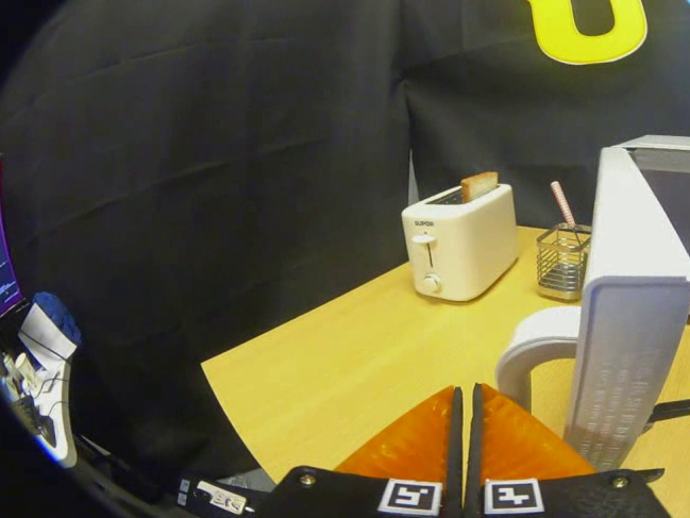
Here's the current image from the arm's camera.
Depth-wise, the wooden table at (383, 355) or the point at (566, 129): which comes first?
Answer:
the wooden table at (383, 355)
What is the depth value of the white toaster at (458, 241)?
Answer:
18.8 inches
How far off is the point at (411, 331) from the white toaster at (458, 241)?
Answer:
6.5 inches
